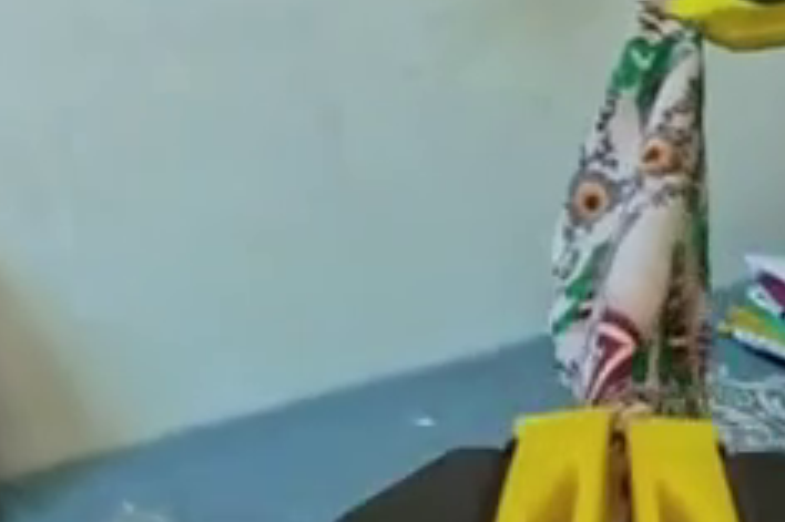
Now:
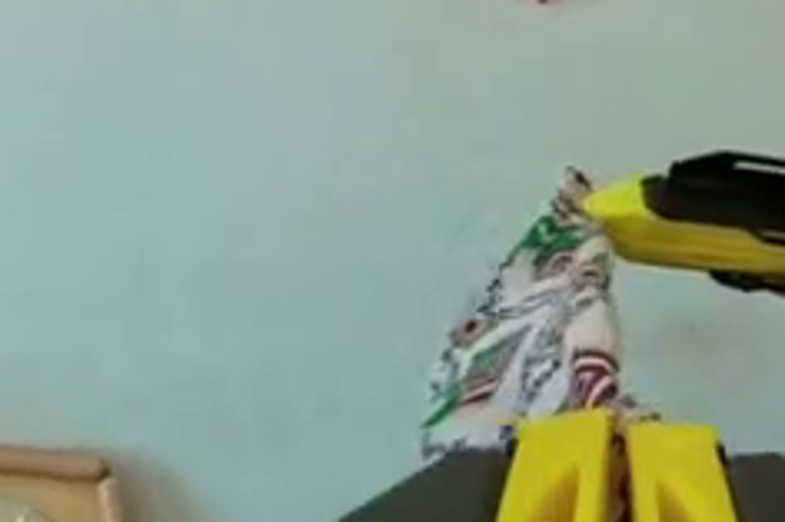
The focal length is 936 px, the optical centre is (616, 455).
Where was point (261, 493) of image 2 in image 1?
[76, 254]
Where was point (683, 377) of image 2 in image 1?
[525, 47]
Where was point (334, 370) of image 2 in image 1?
[126, 102]
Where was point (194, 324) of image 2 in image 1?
out of view
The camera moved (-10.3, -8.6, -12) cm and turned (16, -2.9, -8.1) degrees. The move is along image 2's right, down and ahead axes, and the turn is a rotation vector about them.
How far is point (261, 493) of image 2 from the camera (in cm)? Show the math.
Same point in image 1: (76, 254)
Lens distortion: too large to triangulate
Depth by eye ≈ 118.1 cm
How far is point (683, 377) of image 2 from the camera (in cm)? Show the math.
Same point in image 1: (525, 47)
Lens distortion: too large to triangulate
Depth by eye ≈ 137.6 cm
